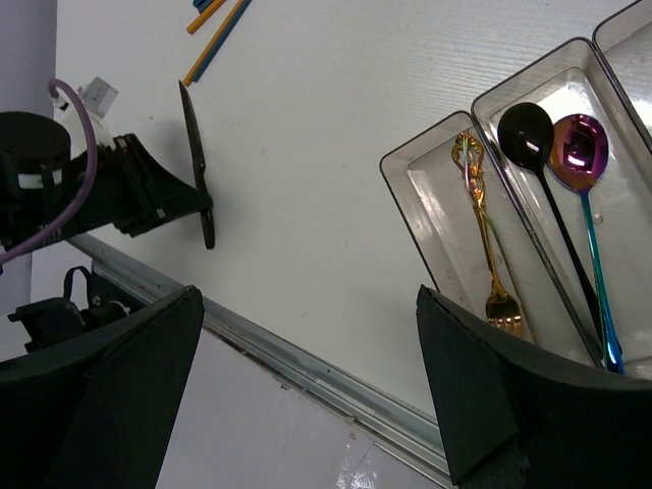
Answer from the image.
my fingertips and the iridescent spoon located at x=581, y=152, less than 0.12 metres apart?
No.

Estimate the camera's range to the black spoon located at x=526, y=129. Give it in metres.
0.311

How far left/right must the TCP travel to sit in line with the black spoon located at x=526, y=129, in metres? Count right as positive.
0.162

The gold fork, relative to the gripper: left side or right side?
right

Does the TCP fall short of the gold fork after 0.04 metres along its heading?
Yes.

